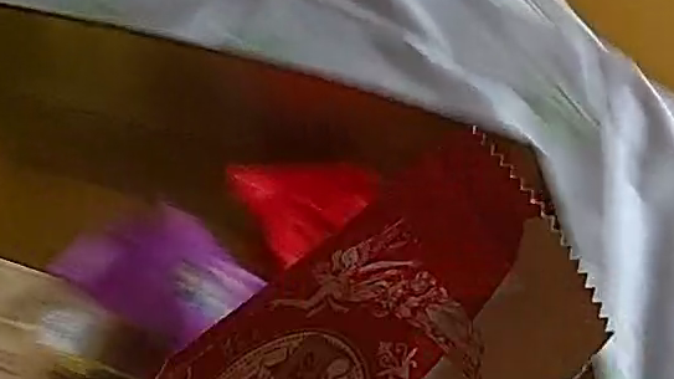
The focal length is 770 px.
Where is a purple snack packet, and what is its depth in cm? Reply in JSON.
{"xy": [157, 269], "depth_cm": 25.8}
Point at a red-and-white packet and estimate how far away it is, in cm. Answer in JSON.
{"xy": [447, 308], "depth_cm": 9.5}
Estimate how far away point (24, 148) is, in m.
0.326
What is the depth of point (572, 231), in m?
0.368
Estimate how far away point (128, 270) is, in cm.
25.8
